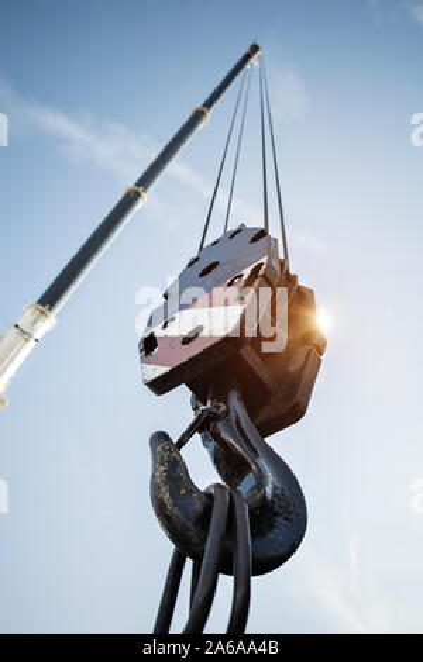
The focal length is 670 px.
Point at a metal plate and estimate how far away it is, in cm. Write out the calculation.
Position in the image: (209, 309)
Edges: (148, 385), (267, 234)
Span in pixels = √((267 − 148)² + (385 − 234)²) = 192 px
Actual span ≈ 54.4 cm
Depth = focal length × actual span / span in pixels = 670 × 54.4 / 192 = 189.8 cm
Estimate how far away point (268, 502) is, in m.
1.576
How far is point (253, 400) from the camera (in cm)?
197.1
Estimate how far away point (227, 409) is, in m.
1.796
